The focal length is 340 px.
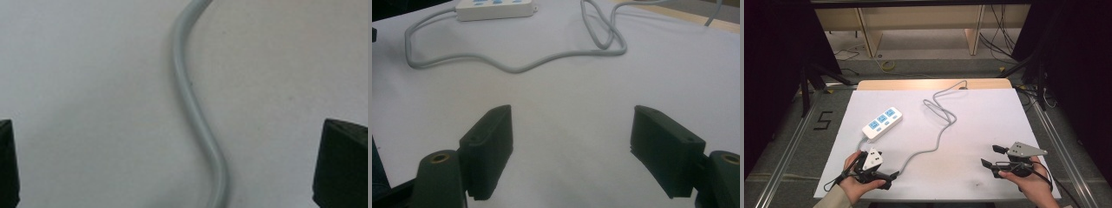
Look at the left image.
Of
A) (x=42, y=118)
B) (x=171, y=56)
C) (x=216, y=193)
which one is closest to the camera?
(x=216, y=193)

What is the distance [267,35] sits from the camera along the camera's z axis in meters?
0.214

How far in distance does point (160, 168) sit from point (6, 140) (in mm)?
92

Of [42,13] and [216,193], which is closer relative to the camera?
[216,193]

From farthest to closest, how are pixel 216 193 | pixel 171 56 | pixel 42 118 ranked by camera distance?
pixel 171 56
pixel 42 118
pixel 216 193

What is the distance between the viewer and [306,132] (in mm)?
179

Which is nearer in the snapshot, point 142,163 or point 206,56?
point 142,163

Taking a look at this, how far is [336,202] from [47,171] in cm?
12.9

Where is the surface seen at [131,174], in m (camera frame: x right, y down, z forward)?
(-0.026, 0.035, 0.163)

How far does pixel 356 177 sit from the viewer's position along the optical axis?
8.5 cm

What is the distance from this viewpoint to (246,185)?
0.163m

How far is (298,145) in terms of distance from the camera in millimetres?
175

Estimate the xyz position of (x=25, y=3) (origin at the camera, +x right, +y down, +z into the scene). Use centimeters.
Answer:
(-11.1, -7.1, 22.5)

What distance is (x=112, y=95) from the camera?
187 millimetres

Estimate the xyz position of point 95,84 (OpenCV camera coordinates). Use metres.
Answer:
(-0.051, -0.011, 0.191)

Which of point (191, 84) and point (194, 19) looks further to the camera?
point (194, 19)

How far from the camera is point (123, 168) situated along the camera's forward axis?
0.165 meters

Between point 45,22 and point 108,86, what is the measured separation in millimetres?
70

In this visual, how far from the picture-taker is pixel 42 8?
0.223 metres

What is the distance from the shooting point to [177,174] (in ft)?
0.538

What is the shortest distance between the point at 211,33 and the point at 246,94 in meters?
0.047

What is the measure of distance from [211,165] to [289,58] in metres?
0.082
